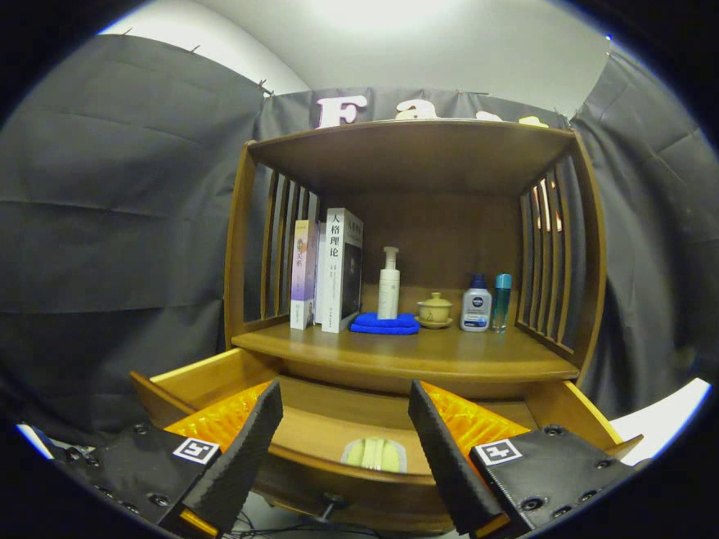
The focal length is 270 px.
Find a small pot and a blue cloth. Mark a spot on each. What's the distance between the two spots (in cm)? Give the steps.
Small pot: pixel (435, 307), depth ~ 54.5 cm
Blue cloth: pixel (399, 326), depth ~ 50.7 cm
Difference in the image plane ~ 9.1 cm
Depth difference = 54.5 - 50.7 = 3.8 cm
Total distance = sqrt(difference in the image plane**2 + depth difference**2) = sqrt(9.1**2 + 3.8**2) = 9.9 cm
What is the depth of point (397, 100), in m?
1.22
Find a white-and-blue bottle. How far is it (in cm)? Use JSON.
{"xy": [475, 310], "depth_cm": 51.8}
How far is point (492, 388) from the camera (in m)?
0.37
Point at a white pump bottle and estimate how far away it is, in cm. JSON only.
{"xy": [388, 275], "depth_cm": 57.1}
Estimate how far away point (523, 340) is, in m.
0.43
